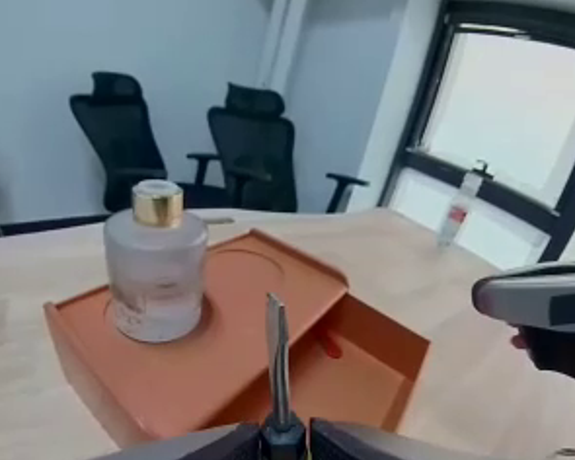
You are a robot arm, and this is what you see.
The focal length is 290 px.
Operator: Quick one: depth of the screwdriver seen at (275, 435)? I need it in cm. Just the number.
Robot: 9
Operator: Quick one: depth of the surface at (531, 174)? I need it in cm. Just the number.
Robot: 112
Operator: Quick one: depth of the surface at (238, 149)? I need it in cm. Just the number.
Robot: 146
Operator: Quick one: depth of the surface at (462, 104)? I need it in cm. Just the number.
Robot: 136
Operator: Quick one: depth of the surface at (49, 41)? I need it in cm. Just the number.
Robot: 126
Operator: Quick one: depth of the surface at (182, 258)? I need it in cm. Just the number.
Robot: 16
